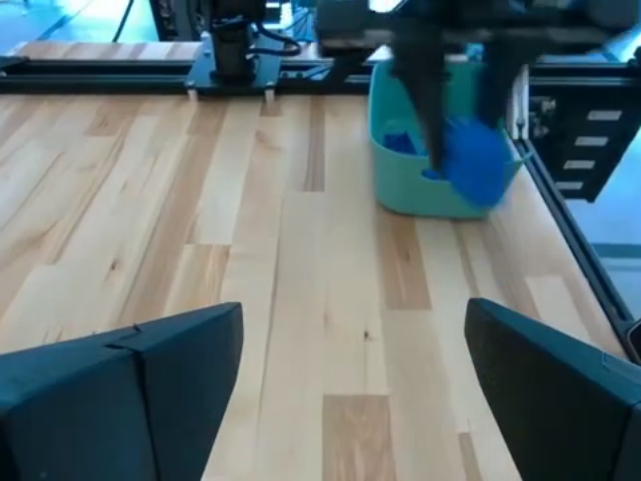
1. The held blue block at pixel x=476, y=152 — depth? Give it in metres. Answer in a sentence.
The depth is 0.262 m.
2. For this image, is the camera closer to the surface at x=307, y=52 or not, when compared with the surface at x=222, y=404?
No.
3. Given 0.3 m, is the surface at x=183, y=94 nearer the camera than that?
No.
4. What's the distance to the surface at x=83, y=142 from the camera position? Give it in metres. Answer in a sentence.
The surface at x=83, y=142 sits about 0.527 m away.
